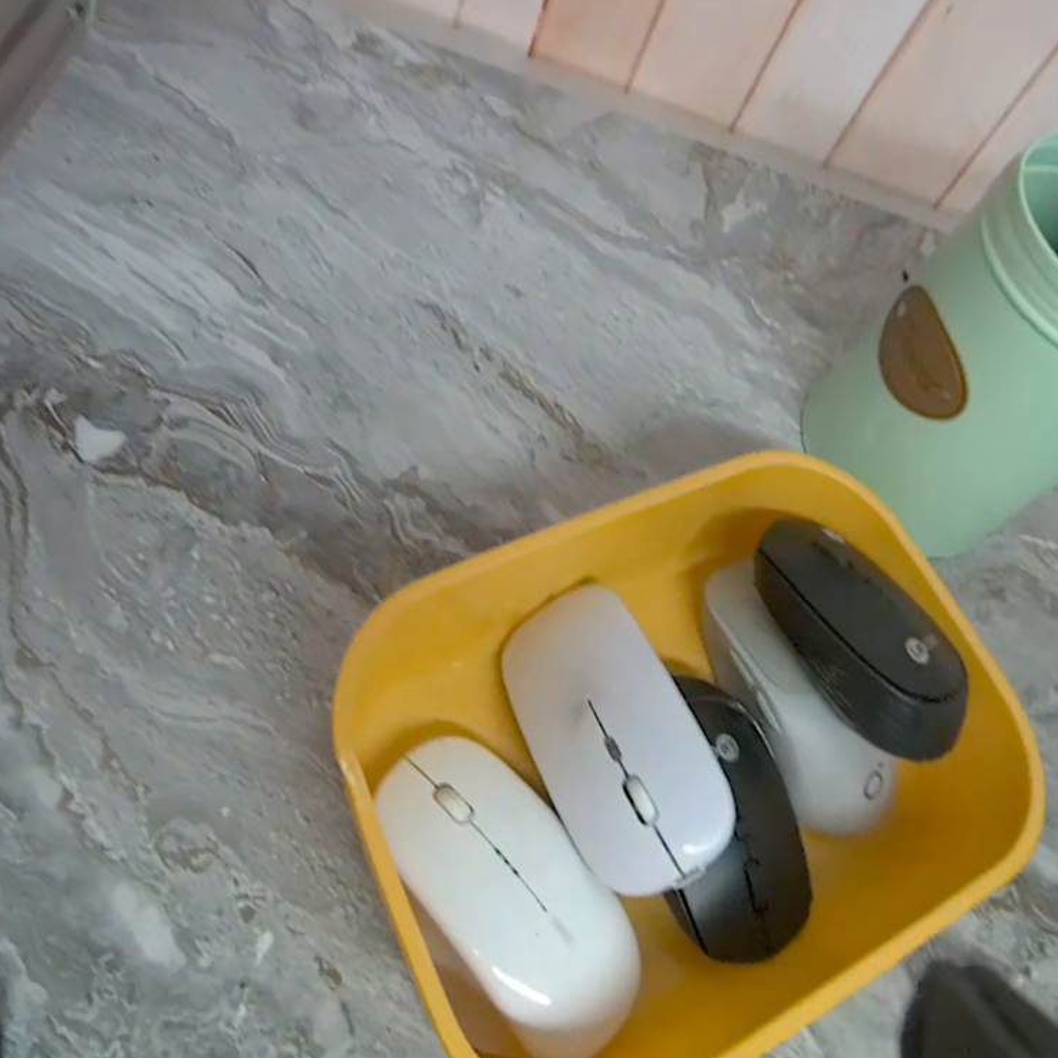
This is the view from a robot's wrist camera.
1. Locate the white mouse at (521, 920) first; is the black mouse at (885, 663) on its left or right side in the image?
right
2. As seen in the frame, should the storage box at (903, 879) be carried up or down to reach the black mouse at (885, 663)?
up
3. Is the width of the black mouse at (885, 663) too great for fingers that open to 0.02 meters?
yes
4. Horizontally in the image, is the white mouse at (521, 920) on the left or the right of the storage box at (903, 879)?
left
